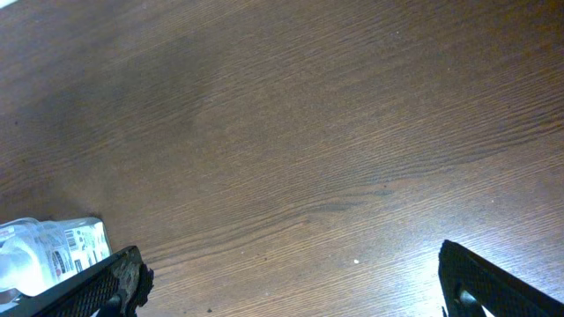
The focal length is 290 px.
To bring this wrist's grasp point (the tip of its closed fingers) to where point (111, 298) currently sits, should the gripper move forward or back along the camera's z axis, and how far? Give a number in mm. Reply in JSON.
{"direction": "back", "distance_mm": 21}

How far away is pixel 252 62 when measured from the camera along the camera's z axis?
0.35 meters

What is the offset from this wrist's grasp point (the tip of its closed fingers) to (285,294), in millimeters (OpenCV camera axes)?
(8, 123, 233)

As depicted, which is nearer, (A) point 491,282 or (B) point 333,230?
(A) point 491,282

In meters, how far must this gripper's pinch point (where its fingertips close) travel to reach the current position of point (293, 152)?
0.25

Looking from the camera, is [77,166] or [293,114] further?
[77,166]

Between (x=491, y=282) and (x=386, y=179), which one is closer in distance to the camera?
(x=491, y=282)

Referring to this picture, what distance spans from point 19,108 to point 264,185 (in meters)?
0.35

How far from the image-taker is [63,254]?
0.926 feet

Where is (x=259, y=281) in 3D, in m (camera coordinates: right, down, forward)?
(-0.023, 0.144, 0.332)

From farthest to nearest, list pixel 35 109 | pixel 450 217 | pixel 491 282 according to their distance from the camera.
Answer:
1. pixel 35 109
2. pixel 450 217
3. pixel 491 282

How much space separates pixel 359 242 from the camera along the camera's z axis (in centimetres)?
32.2

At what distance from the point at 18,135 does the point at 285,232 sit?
382 mm

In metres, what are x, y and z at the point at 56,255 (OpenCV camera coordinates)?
(-0.216, 0.095, 0.274)

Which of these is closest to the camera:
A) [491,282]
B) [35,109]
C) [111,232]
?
[491,282]

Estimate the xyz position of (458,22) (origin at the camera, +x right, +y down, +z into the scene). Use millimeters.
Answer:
(206, -155, 326)

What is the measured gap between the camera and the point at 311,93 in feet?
1.12

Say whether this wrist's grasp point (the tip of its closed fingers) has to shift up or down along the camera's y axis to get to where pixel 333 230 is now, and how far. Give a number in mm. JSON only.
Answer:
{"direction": "down", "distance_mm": 48}

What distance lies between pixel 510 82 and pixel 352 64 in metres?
0.17

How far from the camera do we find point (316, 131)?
0.34 metres

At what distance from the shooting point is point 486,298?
6.7 cm

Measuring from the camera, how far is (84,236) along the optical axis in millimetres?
317

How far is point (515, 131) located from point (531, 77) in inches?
2.50

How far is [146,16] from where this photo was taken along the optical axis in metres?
0.37

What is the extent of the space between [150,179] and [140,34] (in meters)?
0.19

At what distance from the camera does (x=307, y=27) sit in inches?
13.64

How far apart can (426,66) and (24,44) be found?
52.8 centimetres
